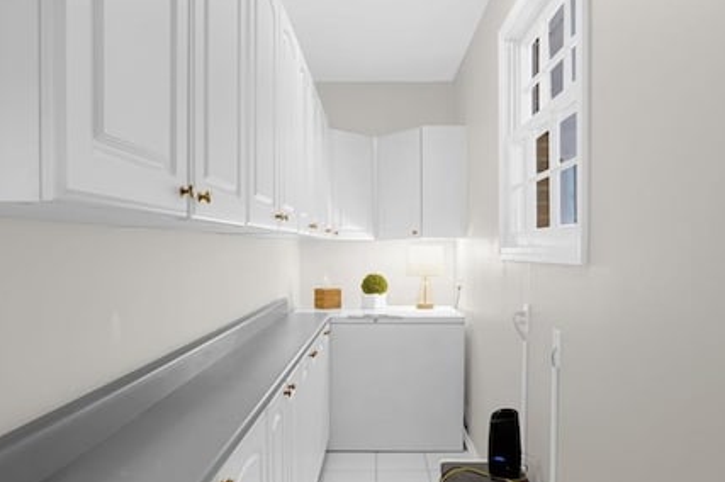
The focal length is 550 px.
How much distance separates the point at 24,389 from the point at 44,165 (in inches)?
23.7

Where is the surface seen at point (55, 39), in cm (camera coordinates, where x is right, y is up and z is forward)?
(-38, 25, 68)

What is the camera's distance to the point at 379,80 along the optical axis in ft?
14.5

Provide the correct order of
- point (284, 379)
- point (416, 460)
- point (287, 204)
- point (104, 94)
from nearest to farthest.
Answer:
point (104, 94), point (284, 379), point (287, 204), point (416, 460)

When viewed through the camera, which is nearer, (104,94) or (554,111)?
(104,94)

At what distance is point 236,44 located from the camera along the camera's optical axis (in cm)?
149

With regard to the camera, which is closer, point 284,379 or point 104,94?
point 104,94

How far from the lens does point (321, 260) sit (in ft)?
14.6

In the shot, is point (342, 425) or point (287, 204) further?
point (342, 425)

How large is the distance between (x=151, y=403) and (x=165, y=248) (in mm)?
508

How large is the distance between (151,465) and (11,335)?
1.20ft

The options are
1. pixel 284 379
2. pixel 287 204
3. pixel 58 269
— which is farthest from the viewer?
pixel 287 204

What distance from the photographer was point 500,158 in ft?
9.17

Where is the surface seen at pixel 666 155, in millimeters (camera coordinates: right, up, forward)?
(661, 186, 1196)

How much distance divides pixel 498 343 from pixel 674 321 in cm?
170

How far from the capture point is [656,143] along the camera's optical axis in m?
1.24

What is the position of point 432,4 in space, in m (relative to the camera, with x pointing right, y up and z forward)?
(0.39, 1.32, 3.08)

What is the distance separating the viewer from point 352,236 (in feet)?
13.2

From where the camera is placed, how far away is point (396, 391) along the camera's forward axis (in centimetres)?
359

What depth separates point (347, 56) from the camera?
12.8 ft

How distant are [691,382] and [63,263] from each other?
1337mm

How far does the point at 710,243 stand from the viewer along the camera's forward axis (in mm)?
1023

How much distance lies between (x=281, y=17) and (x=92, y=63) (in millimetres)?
1500
